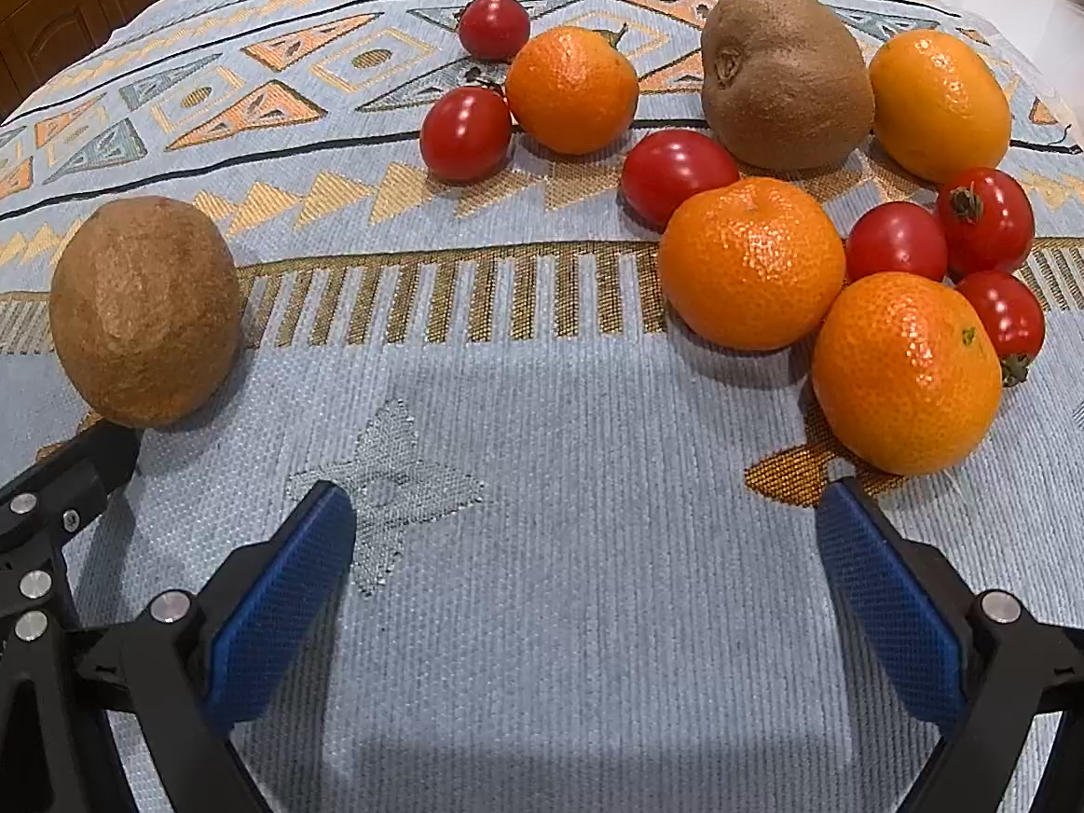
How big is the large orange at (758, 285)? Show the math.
Real size ≈ 3.8 cm
Opposite edges: (727, 186), (778, 349)
Size in pixels = √((778 - 727)² + (349 - 186)²) = 171 px
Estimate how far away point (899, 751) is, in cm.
7.5
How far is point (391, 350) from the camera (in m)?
0.135
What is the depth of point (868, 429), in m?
0.101
